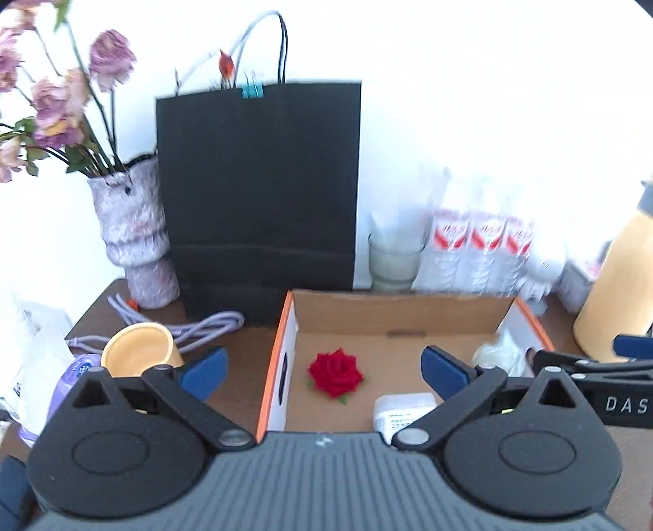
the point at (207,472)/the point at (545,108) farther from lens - The point at (545,108)
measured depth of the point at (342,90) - 0.270 m
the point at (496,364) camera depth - 0.305 m
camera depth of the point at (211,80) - 0.316 m
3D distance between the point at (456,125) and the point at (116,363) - 0.547 m
